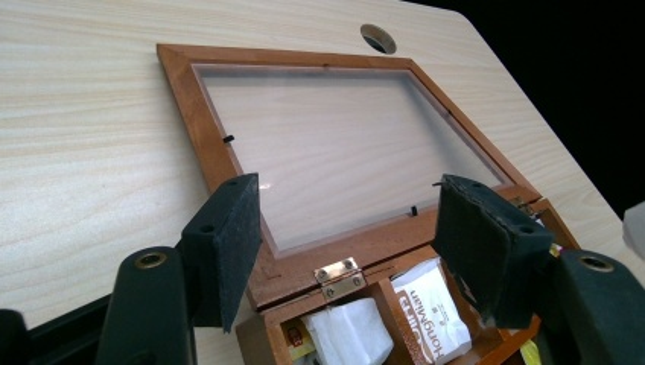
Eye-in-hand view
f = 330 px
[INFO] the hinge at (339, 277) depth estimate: 0.16 m
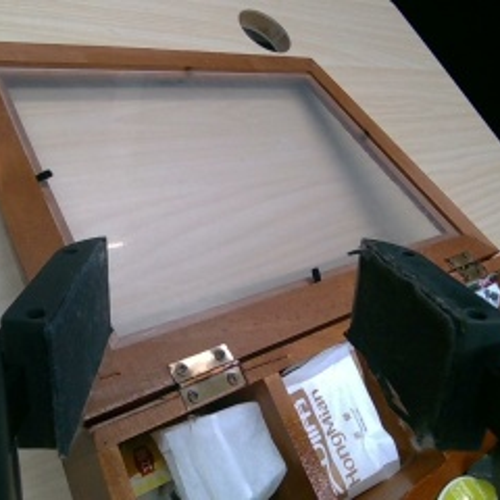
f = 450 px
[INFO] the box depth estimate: 0.27 m
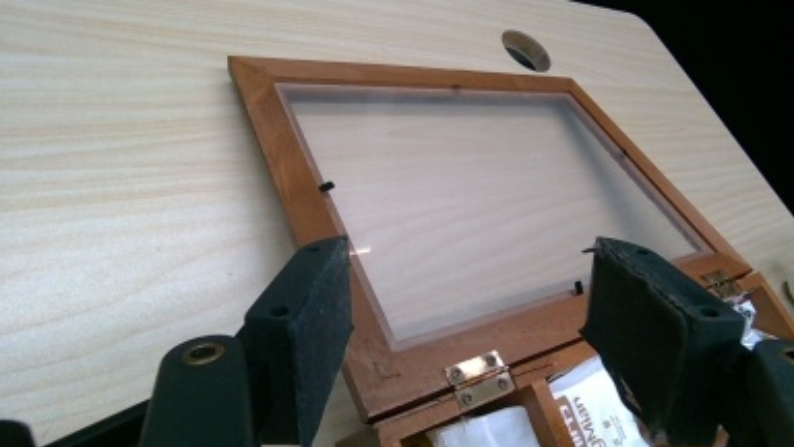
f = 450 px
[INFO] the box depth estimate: 0.28 m
